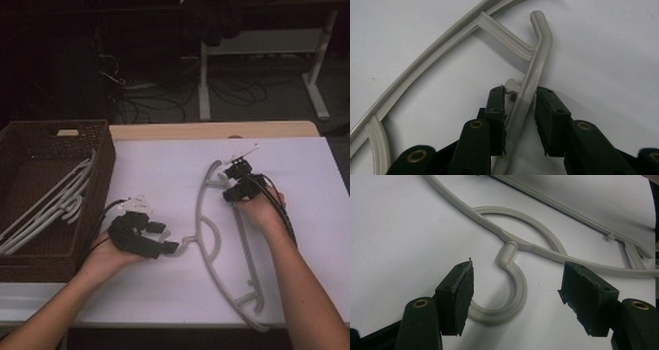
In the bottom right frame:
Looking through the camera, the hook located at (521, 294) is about one hundred fifty-four millimetres away.
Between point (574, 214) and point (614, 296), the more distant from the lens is point (574, 214).
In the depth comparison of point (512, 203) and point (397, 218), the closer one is point (397, 218).
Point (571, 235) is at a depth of two hundred twelve millimetres.
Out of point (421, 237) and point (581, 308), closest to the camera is point (581, 308).
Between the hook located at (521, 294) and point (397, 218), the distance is one hundred fifty millimetres.
